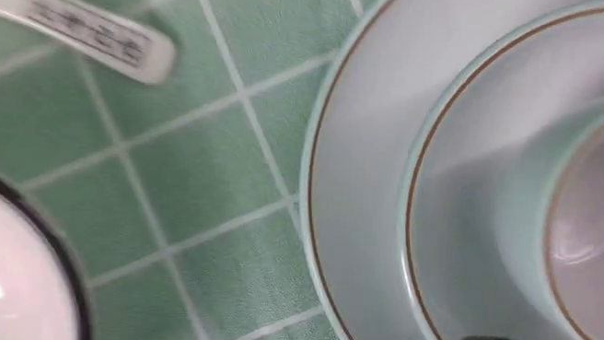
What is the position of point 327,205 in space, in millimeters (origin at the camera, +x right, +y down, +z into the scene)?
(8, 11, 272)

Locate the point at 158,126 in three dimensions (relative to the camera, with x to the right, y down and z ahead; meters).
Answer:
(-0.049, -0.015, 0.283)

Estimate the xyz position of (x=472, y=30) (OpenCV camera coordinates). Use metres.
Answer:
(0.056, -0.046, 0.280)

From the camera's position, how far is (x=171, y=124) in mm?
283

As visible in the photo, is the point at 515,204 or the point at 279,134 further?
the point at 279,134

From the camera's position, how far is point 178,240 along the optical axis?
0.943ft

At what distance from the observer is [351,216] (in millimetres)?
275

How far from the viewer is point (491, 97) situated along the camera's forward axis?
25.5cm

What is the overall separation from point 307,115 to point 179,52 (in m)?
0.049

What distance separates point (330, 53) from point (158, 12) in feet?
0.196

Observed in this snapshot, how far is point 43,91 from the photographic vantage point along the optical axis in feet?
0.913

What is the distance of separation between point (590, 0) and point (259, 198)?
0.129 meters

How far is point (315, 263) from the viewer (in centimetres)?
27.2

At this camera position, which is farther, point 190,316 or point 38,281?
point 190,316

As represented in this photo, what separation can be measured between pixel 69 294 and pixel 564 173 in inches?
5.41

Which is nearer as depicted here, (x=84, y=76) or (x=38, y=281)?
(x=38, y=281)

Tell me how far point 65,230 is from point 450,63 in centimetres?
14.2

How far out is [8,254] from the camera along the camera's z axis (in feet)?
0.798

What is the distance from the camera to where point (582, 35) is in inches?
11.09

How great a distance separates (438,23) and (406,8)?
0.041 ft

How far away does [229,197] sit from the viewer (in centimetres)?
28.8
